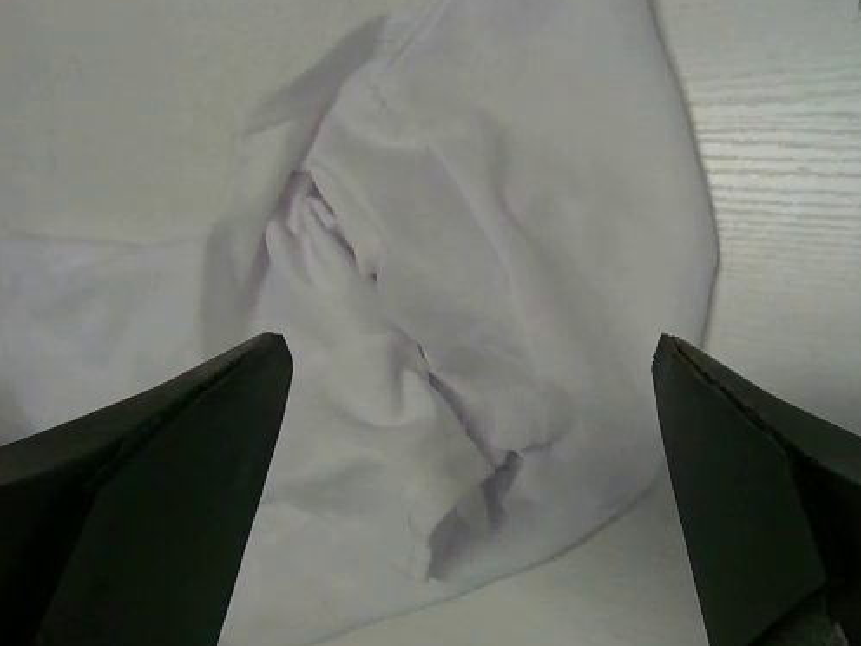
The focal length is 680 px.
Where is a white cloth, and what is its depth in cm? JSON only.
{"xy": [466, 219], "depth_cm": 29.6}
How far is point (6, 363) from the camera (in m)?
0.45
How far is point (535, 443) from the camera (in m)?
0.28
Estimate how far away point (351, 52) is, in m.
0.32
